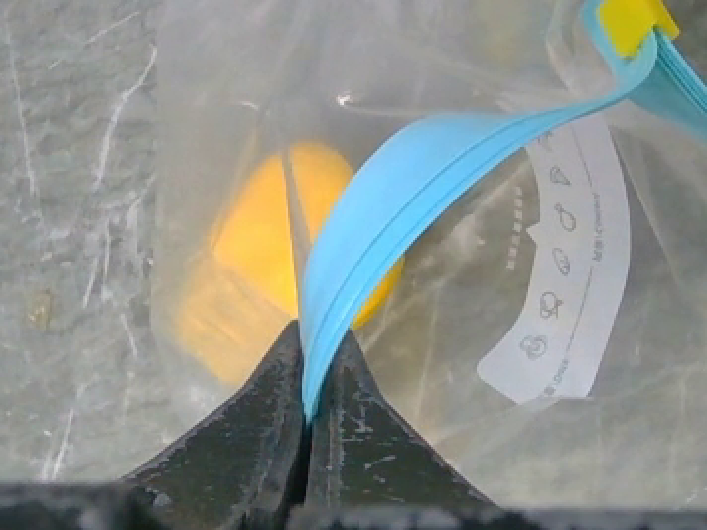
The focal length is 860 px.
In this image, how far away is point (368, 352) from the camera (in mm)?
368

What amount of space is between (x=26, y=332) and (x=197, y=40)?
159 mm

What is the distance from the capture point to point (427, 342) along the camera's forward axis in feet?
1.191

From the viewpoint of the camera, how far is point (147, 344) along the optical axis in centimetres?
39.3

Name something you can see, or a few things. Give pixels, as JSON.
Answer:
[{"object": "yellow-orange pepper", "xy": [265, 245]}]

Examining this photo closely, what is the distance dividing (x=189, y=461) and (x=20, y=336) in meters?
0.350

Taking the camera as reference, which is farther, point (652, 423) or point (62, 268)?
point (62, 268)

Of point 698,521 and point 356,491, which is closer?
point 698,521

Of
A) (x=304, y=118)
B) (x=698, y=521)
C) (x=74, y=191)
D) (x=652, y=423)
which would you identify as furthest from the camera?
(x=74, y=191)

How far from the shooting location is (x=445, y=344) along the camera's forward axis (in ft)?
1.184

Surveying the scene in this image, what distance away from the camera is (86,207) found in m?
0.398

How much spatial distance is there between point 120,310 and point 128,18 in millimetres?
134

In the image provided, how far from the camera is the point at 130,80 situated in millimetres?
391

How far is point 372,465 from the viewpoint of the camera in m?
0.086

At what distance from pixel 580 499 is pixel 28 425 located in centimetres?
25.4

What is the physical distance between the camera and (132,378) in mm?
395

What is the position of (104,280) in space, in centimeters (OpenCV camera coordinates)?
(-11.5, 0.7, 39.7)

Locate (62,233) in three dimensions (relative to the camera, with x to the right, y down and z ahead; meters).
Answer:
(-0.136, -0.015, 0.401)
